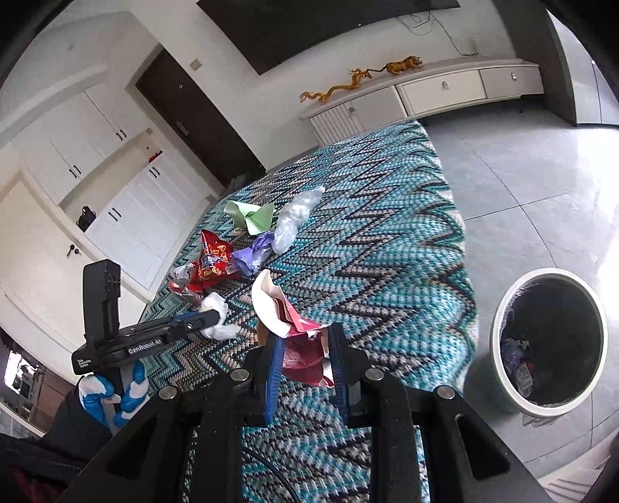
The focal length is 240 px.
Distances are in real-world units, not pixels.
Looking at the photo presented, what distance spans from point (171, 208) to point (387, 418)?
109.07 inches

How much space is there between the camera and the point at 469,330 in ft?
0.517

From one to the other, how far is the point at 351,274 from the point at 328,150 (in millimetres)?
324

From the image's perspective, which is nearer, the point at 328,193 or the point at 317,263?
the point at 317,263

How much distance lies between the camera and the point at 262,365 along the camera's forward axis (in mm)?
86

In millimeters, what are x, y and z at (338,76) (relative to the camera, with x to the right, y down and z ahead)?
(223, -1315, 1210)

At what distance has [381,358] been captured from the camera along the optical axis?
0.508ft

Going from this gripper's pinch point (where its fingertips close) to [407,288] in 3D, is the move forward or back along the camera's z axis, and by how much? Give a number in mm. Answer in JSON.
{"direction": "forward", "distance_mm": 47}

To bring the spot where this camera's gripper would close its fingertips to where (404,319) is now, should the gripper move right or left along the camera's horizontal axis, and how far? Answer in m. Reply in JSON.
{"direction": "right", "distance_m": 0.072}

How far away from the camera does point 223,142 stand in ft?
7.610

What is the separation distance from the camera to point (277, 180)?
47.8 cm

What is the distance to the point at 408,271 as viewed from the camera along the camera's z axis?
18.3cm

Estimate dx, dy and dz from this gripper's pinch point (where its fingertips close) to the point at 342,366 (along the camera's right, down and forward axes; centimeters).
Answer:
(1.3, 0.1, -4.4)

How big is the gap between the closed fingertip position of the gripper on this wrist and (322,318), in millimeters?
78

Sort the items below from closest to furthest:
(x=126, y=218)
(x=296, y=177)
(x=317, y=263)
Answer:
(x=317, y=263) → (x=296, y=177) → (x=126, y=218)

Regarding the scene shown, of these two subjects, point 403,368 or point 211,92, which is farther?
point 211,92

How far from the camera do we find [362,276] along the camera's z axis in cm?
21.1

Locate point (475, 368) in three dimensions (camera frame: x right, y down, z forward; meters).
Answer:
(0.419, 0.243, 0.442)

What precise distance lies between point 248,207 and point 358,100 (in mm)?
1280

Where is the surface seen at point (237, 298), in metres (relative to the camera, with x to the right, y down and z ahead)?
(-0.086, 0.037, 0.294)

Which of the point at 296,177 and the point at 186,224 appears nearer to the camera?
the point at 296,177

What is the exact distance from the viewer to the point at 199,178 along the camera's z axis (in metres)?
2.614

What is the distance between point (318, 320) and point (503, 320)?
0.316 m

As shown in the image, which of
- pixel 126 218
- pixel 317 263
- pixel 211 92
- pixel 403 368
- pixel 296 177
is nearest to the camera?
pixel 403 368

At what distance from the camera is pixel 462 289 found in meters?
0.161

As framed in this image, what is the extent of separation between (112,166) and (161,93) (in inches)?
41.04

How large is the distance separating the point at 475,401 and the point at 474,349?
418 mm
